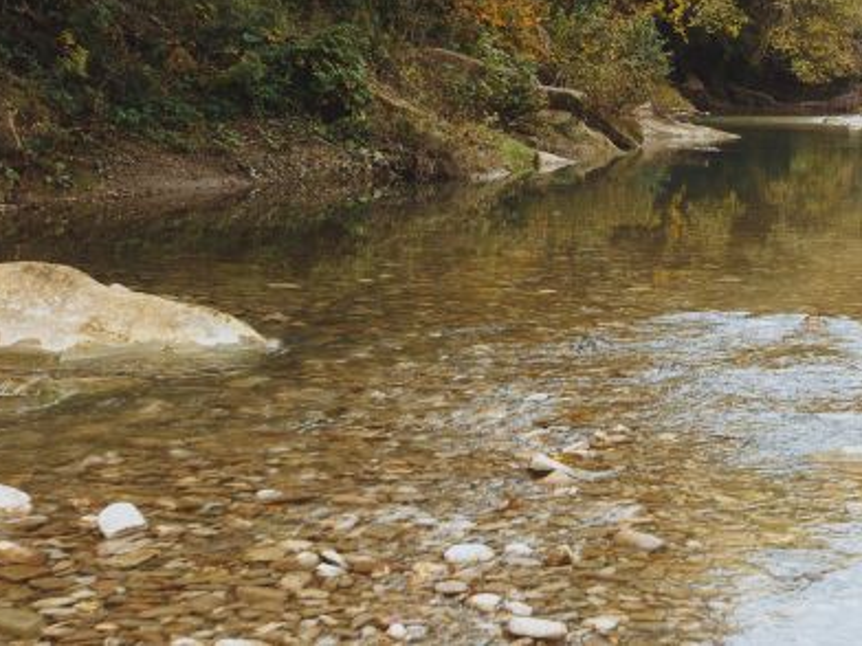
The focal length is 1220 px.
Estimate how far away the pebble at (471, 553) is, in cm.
370.3
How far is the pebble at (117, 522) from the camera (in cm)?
384.4
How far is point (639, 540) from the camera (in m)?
3.854
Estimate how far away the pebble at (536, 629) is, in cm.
319.5
